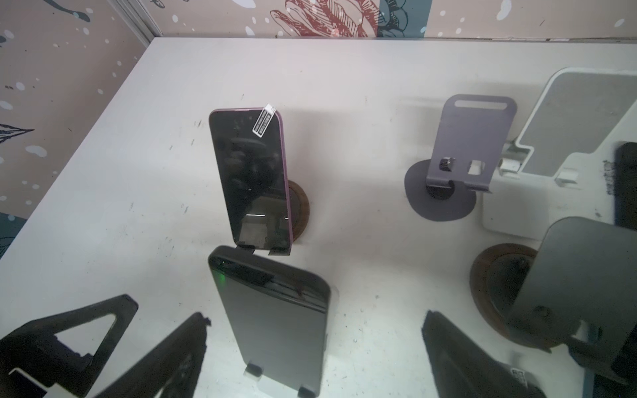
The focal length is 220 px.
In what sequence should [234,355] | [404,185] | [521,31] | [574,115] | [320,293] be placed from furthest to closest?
[521,31]
[404,185]
[234,355]
[574,115]
[320,293]

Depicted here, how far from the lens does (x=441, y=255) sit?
26.0cm

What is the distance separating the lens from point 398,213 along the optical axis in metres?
0.286

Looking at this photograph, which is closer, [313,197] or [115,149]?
[313,197]

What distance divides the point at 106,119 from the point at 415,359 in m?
0.633

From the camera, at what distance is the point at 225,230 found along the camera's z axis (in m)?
0.312

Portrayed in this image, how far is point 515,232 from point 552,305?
0.096 m

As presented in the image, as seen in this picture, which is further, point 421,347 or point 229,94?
point 229,94

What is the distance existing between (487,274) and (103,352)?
13.94 inches

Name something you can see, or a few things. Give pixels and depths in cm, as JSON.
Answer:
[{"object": "black phone", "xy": [272, 324], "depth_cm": 14.2}, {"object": "purple-edged phone", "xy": [249, 179], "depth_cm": 22.9}]

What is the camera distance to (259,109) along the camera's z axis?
0.660 feet

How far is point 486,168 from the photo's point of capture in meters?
0.220

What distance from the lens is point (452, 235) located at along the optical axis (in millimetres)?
267

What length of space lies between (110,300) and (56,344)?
5.0cm

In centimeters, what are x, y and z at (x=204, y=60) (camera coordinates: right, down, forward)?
(-23.4, -26.4, 46.5)

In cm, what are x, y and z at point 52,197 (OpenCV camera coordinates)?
(-45.7, 0.1, 38.5)

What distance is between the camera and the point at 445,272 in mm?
253

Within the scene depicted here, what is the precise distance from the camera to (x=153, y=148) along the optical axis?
39.3cm
